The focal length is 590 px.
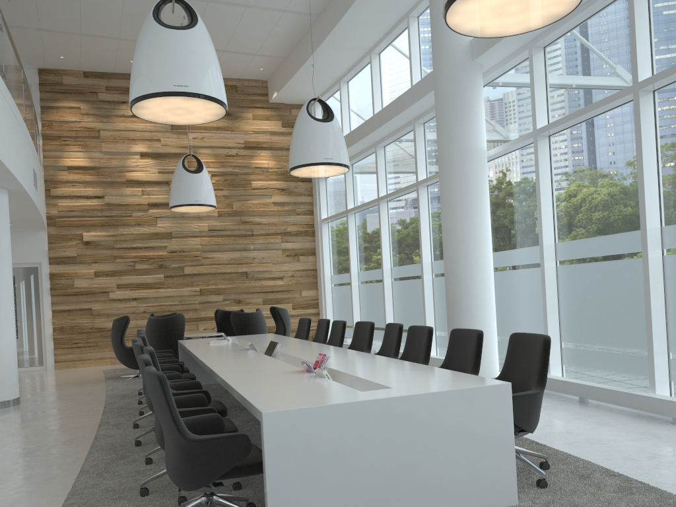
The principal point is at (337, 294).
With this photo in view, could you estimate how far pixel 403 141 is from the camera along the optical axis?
35.8 ft

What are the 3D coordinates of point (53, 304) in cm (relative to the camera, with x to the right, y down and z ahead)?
(-632, 24, 1301)

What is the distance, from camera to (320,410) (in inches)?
122

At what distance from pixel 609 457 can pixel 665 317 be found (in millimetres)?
2019

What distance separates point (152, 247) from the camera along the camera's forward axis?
13652 millimetres

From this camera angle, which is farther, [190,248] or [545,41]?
[190,248]

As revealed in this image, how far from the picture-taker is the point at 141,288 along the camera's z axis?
44.5 feet

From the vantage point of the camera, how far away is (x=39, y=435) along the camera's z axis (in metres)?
6.23

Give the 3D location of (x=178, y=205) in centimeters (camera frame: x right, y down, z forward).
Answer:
(-292, -162, 1073)

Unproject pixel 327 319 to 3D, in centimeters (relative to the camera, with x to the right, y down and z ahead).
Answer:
(-15, 37, 840)

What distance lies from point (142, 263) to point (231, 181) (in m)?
2.86

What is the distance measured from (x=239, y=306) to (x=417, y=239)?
17.7ft

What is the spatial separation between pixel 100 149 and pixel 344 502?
12.4 metres

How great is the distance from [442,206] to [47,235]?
30.7 ft

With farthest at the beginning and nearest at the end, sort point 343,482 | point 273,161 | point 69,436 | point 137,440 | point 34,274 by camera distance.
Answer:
point 273,161 → point 34,274 → point 69,436 → point 137,440 → point 343,482

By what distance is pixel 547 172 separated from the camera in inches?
283

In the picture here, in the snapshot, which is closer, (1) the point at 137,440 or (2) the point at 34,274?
(1) the point at 137,440

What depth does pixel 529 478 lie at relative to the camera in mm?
3918

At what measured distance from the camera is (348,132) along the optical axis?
13147mm

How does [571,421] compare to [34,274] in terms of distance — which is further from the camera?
[34,274]

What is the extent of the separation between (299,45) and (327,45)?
51.4 inches

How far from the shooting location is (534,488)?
373 cm

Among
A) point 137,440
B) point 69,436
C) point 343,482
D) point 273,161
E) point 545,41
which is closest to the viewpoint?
point 343,482
